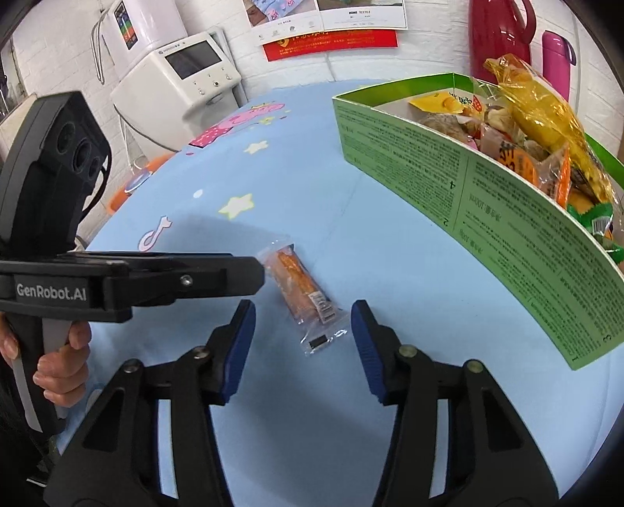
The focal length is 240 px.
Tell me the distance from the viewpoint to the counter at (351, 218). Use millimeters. 180 mm.
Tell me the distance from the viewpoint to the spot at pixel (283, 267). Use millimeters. 143 mm.
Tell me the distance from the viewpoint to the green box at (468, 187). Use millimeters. 107 mm.
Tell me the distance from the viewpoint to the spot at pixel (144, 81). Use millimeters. 446 mm.
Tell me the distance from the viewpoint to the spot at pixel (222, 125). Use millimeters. 468 mm.
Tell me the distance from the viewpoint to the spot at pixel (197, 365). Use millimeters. 68 mm.
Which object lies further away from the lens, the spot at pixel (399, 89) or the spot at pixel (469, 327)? The spot at pixel (399, 89).
